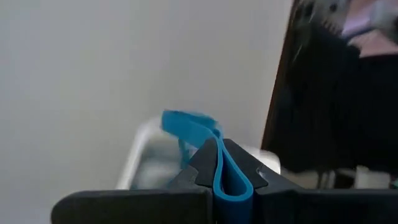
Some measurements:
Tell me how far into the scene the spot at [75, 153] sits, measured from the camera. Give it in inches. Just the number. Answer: 9.2
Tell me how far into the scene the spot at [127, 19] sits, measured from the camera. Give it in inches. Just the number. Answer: 10.1
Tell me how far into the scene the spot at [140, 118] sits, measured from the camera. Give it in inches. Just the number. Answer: 10.6
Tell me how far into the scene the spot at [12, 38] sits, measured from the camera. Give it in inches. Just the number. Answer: 8.1
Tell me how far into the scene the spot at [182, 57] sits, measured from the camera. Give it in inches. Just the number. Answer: 11.5
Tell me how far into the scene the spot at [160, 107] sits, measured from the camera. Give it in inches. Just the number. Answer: 11.0
